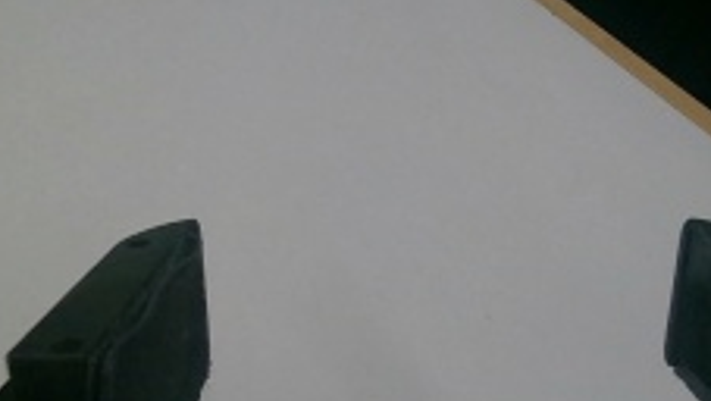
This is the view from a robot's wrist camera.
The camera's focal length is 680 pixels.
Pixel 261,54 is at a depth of 29.2 centimeters.
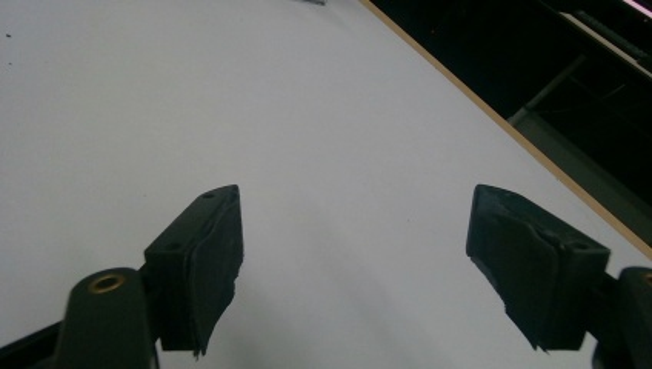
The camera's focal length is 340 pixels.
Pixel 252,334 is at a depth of 13.9 centimeters.
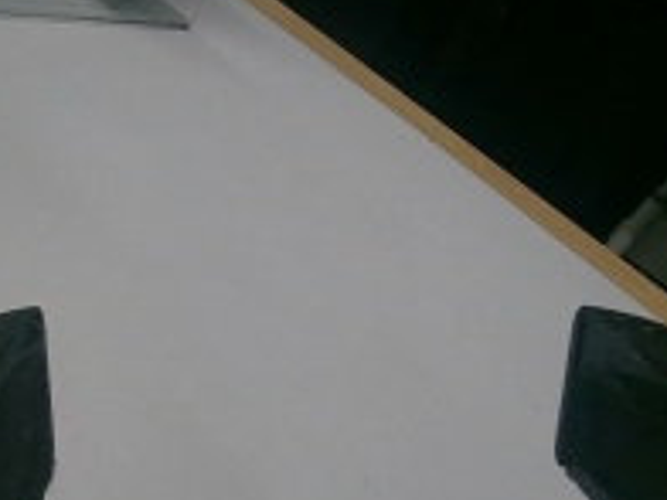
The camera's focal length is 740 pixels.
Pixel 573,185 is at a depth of 169.3 centimeters.
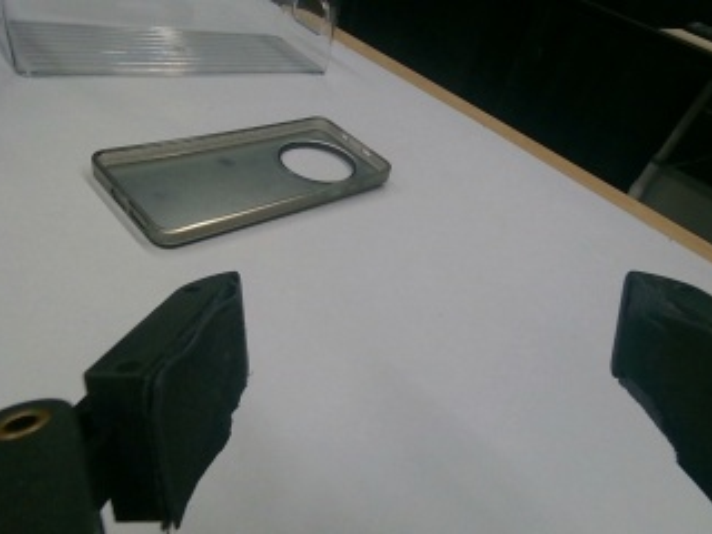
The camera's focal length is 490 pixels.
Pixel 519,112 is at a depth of 154.6 centimeters.
